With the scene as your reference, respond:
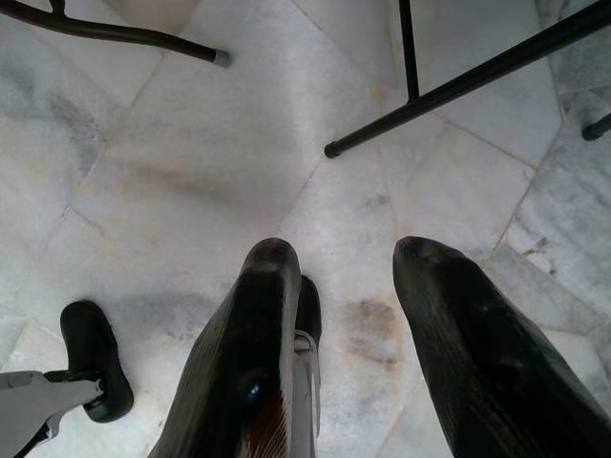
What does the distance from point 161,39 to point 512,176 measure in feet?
1.989

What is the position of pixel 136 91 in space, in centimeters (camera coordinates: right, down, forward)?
(-29.4, -23.1, 66.2)

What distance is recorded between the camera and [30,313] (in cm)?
64.1

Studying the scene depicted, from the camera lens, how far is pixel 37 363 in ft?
2.089

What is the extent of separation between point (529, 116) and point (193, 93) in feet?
1.898

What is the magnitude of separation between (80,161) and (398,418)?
0.687 m

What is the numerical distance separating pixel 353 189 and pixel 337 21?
295 mm

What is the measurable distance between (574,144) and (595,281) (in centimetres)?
23.5

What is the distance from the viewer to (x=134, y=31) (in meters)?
0.555

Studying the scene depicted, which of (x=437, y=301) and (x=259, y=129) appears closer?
(x=437, y=301)

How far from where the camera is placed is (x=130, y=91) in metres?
0.662

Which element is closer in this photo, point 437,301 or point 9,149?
point 437,301

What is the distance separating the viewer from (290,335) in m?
0.072

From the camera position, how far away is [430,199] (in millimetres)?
644

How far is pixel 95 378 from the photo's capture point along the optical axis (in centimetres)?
58.6

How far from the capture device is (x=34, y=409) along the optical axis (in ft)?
1.415

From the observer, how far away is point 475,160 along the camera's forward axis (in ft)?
2.129

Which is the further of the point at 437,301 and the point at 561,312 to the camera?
the point at 561,312

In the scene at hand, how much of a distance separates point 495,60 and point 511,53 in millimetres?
14

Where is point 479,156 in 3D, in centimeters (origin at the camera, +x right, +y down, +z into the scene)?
(29.6, -11.6, 64.9)

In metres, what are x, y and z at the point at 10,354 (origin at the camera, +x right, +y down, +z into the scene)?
(-0.493, 0.218, 0.639)
